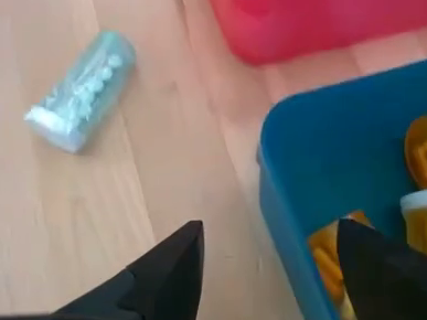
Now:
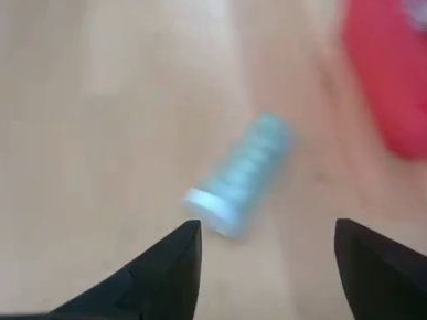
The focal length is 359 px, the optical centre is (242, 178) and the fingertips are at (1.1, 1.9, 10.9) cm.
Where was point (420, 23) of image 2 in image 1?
out of view
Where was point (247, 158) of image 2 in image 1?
[94, 76]
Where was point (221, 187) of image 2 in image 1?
[64, 106]
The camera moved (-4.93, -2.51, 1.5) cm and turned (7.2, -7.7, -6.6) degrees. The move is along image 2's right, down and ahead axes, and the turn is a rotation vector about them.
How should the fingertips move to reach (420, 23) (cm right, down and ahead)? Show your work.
In image 1: out of view, so can't triangulate
Depth by eye ≈ 22.9 cm
Right of the camera ≈ 11.5 cm
Down from the camera ≈ -10.0 cm
From the fingertips = (right, down, depth) − fingertips = (11.5, -10.0, 22.9) − (1.1, 1.9, 10.9) = (10.4, -11.9, 12.0) cm
Between the fingers? no
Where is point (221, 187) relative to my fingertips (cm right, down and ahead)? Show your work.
In image 1: (64, 106)
Lens distortion: small
With the camera's turn undone = (64, 106) rotated by (-7.2, 7.7, 6.6) degrees = (129, 139)
Parallax in x = 129 − 221 = -92 px
Pixels from centre = 129 − 242 = -113 px
Depth = (focal length × move right − pixels from centre × move ahead) ÷ parallax = (359 × (-4.93) − (-113) × 1.5) ÷ (-92) = (-1769.87 − (-169.5)) ÷ (-92) = -1600.37 ÷ (-92) = 17.4 cm
Right of the camera = (x − centre x) × depth ÷ focal length = (221 − 242) × 17.4 ÷ 359 = -1.0 cm
Down from the camera = (y − centre y) × depth ÷ focal length = (187 − 178) × 17.4 ÷ 359 = 0.4 cm
From the fingertips = (right, down, depth) − fingertips = (-1.0, 0.4, 17.4) − (1.1, 1.9, 10.9) = (-2.1, -1.5, 6.5) cm
Between the fingers? no
